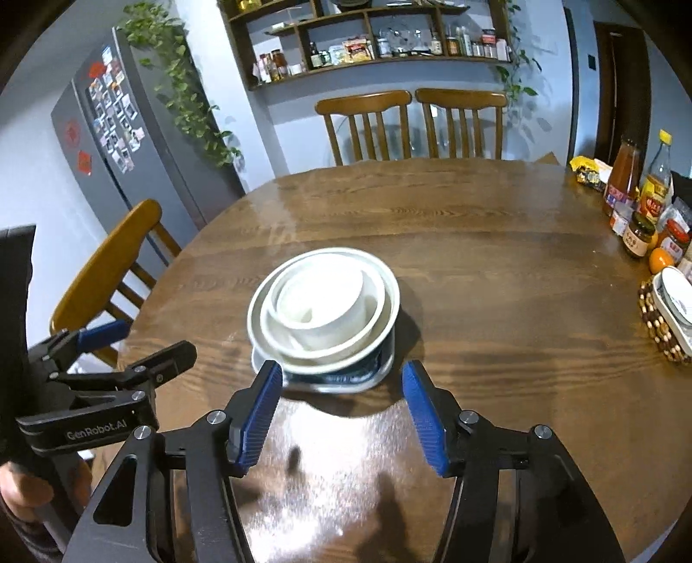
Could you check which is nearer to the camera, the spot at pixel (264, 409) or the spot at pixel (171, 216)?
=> The spot at pixel (264, 409).
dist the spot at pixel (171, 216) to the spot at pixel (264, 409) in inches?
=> Around 52.6 in.
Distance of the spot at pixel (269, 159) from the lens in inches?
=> Around 49.8 in.
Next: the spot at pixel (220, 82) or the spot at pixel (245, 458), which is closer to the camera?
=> The spot at pixel (245, 458).
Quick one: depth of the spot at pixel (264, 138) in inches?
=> Around 46.7 in.
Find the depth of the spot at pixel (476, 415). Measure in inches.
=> Around 3.1 in.
